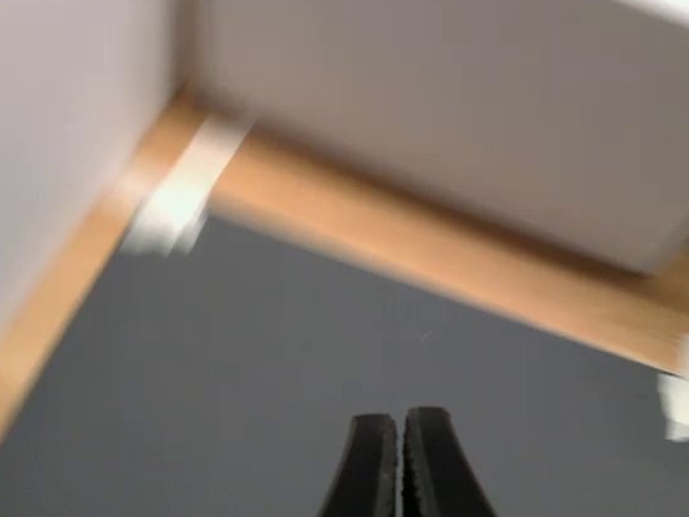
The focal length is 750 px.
The spot at <388, 14> closer than 600 mm to the lens? Reply YES or NO.
YES
what depth is the spot at <505, 131> at
471 mm
Guess how far the spot at <319, 336> is from the lens.
467 mm
Is the separation between the spot at <264, 471> and the camera under 700 mm? Reply YES or NO.
YES
What is the distance between the camera and the spot at <124, 32>?
442 mm
